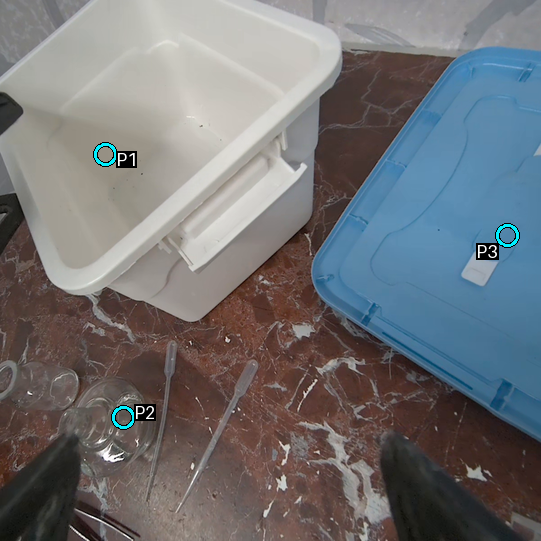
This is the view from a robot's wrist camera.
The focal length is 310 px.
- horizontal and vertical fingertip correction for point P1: 16.4cm left, then 3.3cm up.
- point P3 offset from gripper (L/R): 25.4cm right.
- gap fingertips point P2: 21.0cm.
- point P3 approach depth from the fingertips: 19.2cm.
